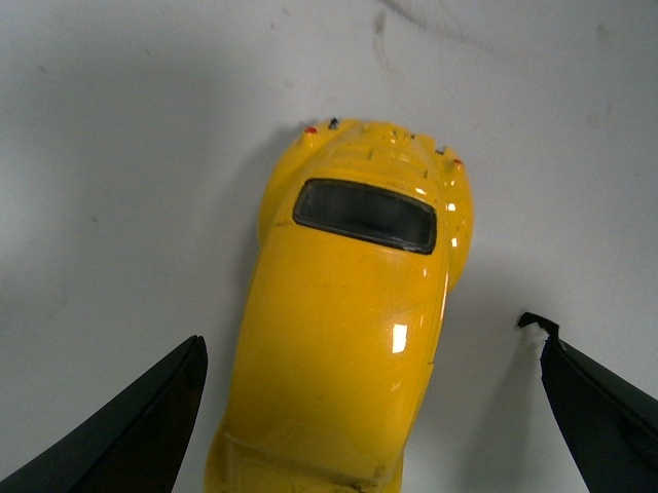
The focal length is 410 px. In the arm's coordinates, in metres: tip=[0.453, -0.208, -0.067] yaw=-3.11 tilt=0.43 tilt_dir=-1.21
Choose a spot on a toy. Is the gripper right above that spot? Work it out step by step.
Toy: pixel (355, 318)
Where the gripper would land: (364, 338)
Error right in the picture ≈ -0.001 m
Error up in the picture ≈ 0.014 m
Picture right, in the arm's axes = (cos(yaw), sin(yaw)) = (cos(-3.11), sin(-3.11)) = (-1.000, -0.032)
Picture up, in the arm's axes = (-sin(yaw), cos(yaw)) = (0.032, -1.000)
Move = error right × picture right + error up × picture up = -0.001 × (-1.000, -0.032) + 0.014 × (0.032, -1.000) = (0.001, -0.014) m
Goal = tip + move = (0.453, -0.208) + (0.001, -0.014) = (0.454, -0.222) m
Length of the move = √(0.001² + (-0.014)²) = 0.014 m
Lined up (within 0.02 m)? 0.014 < 0.02, so yes
